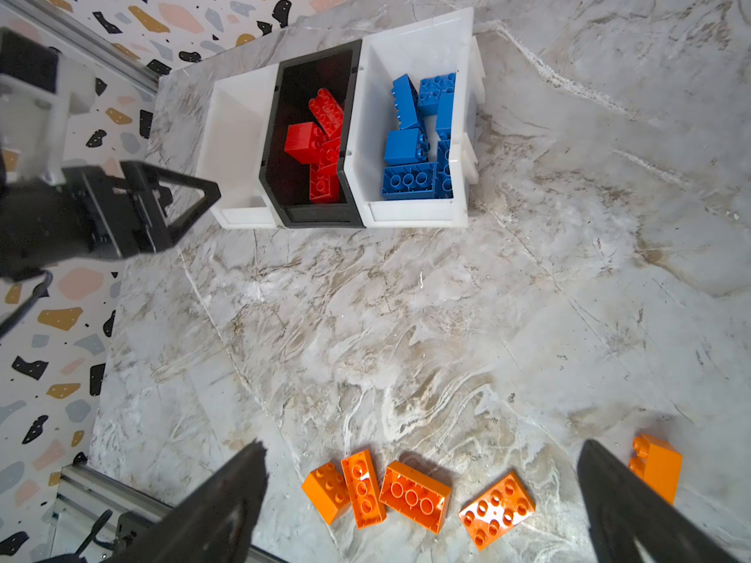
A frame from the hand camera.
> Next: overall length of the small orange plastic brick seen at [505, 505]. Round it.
7 cm
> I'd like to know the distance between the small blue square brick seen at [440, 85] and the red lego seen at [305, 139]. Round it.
17 cm
